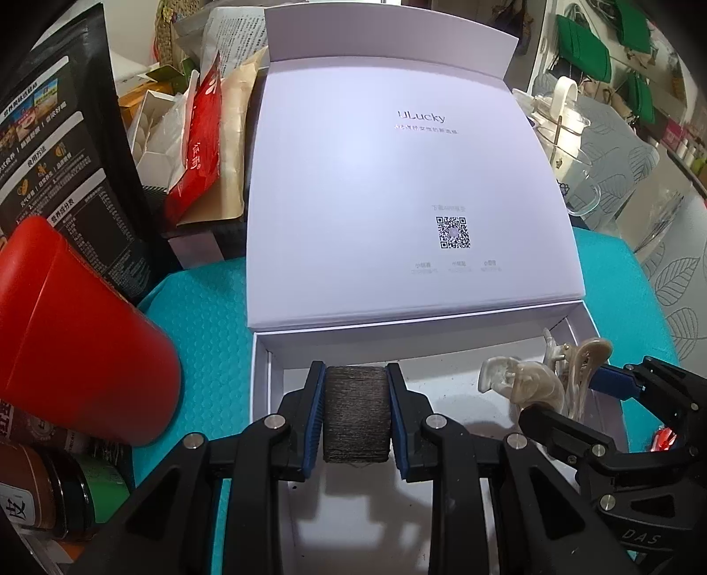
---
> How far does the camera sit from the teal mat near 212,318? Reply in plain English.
The depth is 18.9 cm.
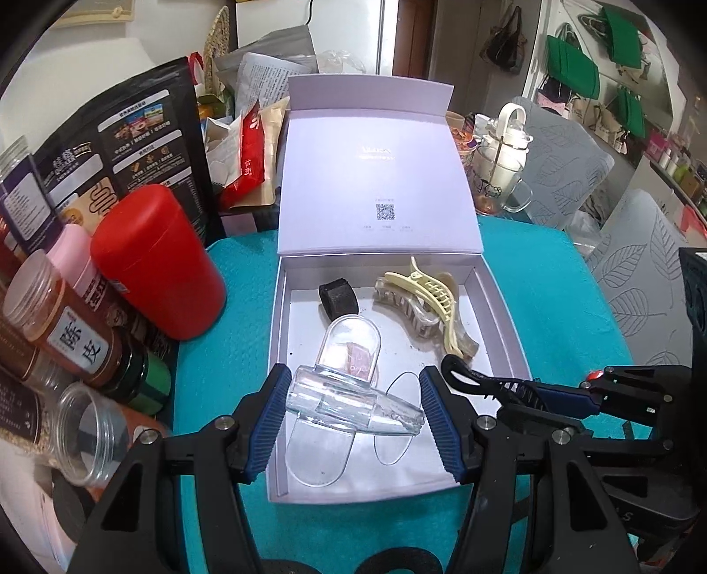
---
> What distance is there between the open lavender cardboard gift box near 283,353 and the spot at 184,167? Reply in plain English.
About 23.6 cm, straight-line.
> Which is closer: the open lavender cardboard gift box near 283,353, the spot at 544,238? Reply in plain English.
The open lavender cardboard gift box near 283,353, by the look of it.
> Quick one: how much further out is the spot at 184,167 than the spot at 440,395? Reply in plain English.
About 14.6 cm further away.
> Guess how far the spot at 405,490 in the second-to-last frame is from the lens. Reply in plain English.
Looks like 13.3 cm.
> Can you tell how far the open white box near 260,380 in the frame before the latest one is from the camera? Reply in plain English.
Estimated at 12.7 cm.
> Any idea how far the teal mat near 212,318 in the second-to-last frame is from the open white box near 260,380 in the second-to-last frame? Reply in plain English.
9.2 cm
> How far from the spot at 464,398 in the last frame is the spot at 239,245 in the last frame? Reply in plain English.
approx 32.9 cm
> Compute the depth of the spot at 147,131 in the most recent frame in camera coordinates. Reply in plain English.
Close to 18.4 cm.
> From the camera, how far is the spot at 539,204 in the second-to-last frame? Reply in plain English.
It's 14.9 cm away.
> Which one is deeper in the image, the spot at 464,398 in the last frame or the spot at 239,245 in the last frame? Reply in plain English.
Looks like the spot at 239,245 in the last frame.
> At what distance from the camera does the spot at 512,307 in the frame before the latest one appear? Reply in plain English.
Somewhere near 13.8 cm.
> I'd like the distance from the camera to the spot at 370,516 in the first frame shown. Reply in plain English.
Close to 12.4 cm.
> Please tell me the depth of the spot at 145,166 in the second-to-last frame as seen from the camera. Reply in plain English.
It's about 14.3 cm away.
